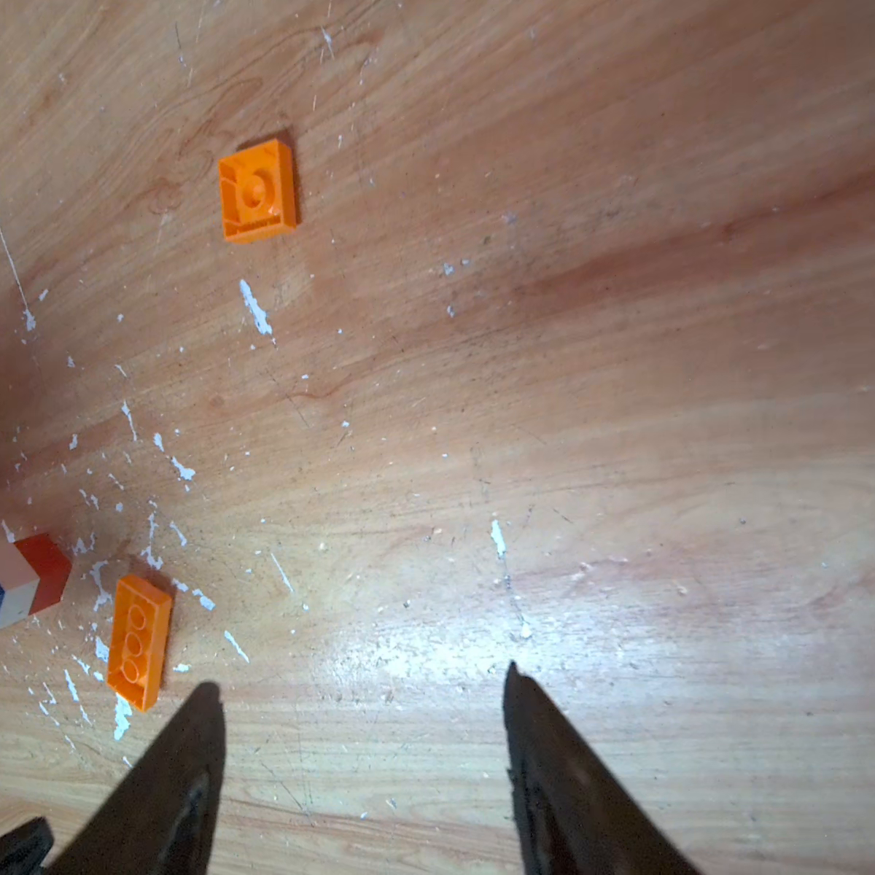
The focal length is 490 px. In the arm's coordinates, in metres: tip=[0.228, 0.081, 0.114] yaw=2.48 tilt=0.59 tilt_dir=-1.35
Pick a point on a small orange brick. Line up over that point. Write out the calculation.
Small orange brick: at (257, 191)
Where the gripper would land: (492, 543)
Error right in the image ≈ -0.098 m
Error up in the image ≈ 0.130 m
Image right, in the arm's axes = (cos(yaw), sin(yaw)) = (cos(2.48), sin(2.48)) = (-0.789, 0.614)
Image up, in the arm's axes = (-sin(yaw), cos(yaw)) = (-0.614, -0.789)
Move = error right × image right + error up × image up = -0.098 × (-0.789, 0.614) + 0.130 × (-0.614, -0.789) = (-0.002, -0.163) m
Goal = tip + move = (0.228, 0.081) + (-0.002, -0.163) = (0.226, -0.082) m
Distance to move = √((-0.002)² + (-0.163)²) = 0.163 m
Lined up to begin with (within 0.02 m)? 0.163 ≥ 0.02, so no
